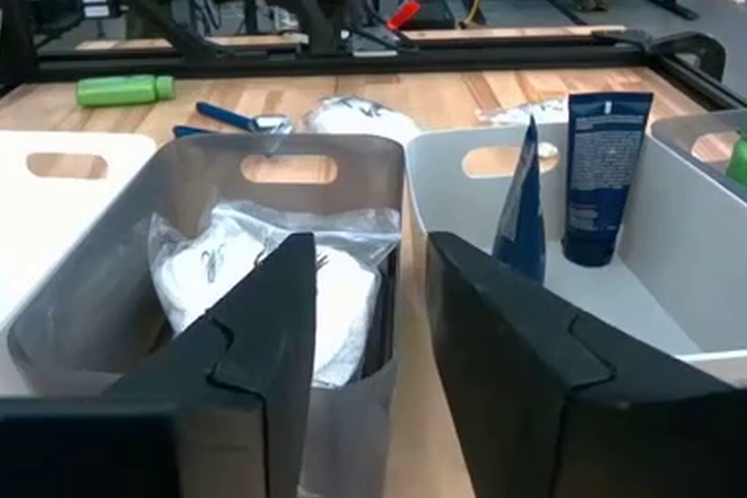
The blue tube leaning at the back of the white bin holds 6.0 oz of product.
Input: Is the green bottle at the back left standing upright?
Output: No, the green bottle is lying on its side.
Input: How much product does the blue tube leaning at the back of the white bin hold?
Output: The blue tube holds 6.0 oz of product.
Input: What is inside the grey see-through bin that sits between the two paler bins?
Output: A clear plastic bag with something white in it is inside the grey bin.
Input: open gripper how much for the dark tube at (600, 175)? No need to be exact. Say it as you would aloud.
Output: four centimetres
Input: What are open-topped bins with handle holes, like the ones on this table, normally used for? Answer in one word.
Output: Storage
